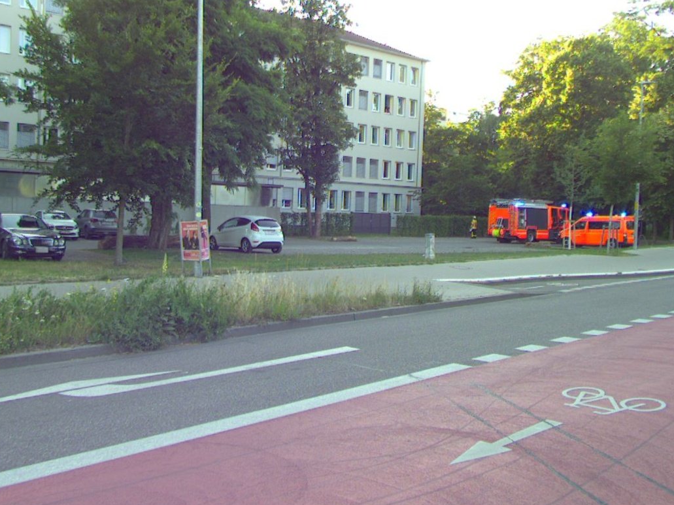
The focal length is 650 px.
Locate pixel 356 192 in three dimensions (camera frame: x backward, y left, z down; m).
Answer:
(-63.93, -1.73, -5.67)

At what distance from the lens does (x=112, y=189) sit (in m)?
15.7

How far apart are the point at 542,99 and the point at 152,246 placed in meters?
48.6

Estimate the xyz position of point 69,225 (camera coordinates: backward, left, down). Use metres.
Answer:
(-30.74, 13.28, -1.28)

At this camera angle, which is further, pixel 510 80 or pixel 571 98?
pixel 510 80

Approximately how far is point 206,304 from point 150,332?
1.16 metres

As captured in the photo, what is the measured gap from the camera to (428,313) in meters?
11.4

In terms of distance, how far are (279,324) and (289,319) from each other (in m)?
0.23

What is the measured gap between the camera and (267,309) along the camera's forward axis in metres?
9.86

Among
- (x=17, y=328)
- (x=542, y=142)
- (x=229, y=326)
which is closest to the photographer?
(x=17, y=328)

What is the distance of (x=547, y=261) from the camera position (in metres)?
24.2

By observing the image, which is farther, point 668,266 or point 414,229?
point 414,229

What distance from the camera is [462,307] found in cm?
1252

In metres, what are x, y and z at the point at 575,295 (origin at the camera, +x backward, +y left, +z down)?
(-15.44, -5.22, 0.91)

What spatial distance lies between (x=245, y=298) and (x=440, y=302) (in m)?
4.68

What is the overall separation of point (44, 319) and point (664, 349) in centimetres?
764

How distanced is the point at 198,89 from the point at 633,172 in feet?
78.5

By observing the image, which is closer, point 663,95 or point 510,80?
point 663,95

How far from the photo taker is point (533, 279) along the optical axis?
19.6 meters

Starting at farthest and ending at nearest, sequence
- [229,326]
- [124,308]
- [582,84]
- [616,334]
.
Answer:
1. [582,84]
2. [616,334]
3. [229,326]
4. [124,308]

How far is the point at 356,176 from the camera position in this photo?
2512 inches

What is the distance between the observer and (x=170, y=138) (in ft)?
56.2

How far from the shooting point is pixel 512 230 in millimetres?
49764
